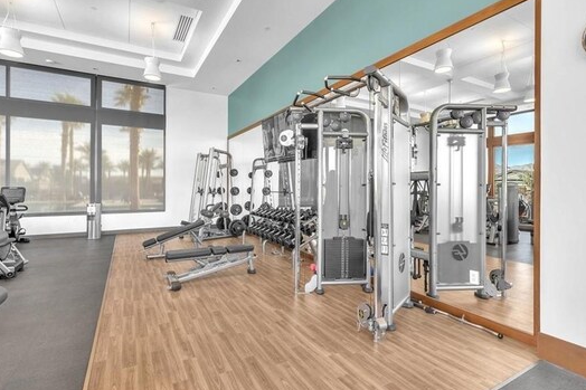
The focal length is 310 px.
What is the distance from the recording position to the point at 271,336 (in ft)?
7.92

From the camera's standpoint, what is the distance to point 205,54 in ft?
22.1

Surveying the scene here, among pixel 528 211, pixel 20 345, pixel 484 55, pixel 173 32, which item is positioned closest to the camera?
pixel 20 345

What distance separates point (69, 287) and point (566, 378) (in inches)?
190

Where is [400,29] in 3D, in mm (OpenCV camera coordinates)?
(1179, -1797, 3378)

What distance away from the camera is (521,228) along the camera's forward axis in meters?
4.48

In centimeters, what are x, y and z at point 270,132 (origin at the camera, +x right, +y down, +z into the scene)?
(-48, -131, 652)

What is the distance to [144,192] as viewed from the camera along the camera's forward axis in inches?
331

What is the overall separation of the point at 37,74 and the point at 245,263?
6.90 metres

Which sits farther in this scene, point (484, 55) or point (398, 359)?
point (484, 55)

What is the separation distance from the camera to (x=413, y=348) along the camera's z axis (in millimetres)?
2240

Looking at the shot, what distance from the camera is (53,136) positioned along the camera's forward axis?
7362mm

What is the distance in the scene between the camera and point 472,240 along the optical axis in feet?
10.5

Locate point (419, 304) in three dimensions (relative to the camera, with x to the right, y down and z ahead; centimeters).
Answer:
(131, 114, 310)

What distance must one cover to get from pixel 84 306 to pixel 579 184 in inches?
170

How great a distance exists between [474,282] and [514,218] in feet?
8.79

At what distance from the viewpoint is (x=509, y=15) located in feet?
8.33

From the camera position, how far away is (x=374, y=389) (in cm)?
176

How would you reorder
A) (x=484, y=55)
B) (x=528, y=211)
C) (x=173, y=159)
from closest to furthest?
(x=484, y=55) < (x=528, y=211) < (x=173, y=159)

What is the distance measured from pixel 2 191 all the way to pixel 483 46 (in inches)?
304

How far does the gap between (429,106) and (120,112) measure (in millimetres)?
7609

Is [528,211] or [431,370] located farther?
[528,211]

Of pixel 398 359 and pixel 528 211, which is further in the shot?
pixel 528 211
